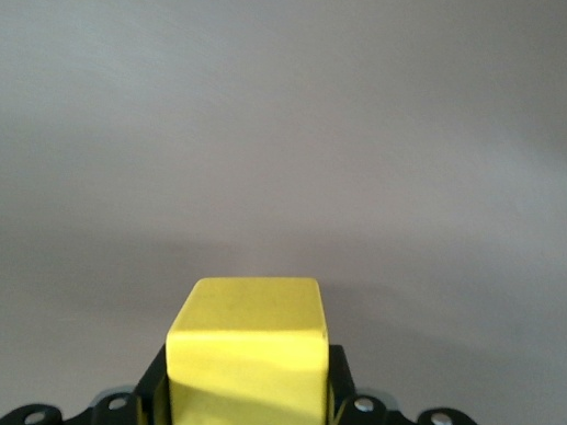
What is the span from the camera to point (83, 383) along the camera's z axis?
0.272 meters

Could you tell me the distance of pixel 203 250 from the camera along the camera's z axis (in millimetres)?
256

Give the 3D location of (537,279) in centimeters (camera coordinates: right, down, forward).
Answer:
(15.2, 4.0, 25.1)

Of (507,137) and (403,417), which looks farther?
(507,137)

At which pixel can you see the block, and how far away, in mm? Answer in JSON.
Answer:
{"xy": [248, 377], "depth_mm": 127}

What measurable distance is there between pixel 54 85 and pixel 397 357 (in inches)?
10.30

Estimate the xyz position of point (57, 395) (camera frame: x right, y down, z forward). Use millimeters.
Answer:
(-147, 120, 274)

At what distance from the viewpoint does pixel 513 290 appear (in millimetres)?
252

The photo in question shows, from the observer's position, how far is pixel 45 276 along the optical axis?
0.860 ft

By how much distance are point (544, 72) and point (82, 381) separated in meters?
0.334

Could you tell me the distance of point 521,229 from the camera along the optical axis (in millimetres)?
247

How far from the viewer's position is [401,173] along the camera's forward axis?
245mm

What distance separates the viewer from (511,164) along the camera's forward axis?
0.793ft

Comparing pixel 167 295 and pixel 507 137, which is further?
pixel 167 295

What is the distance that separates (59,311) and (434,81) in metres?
0.265

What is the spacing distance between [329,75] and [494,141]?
0.101 m

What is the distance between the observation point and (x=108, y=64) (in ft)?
0.795
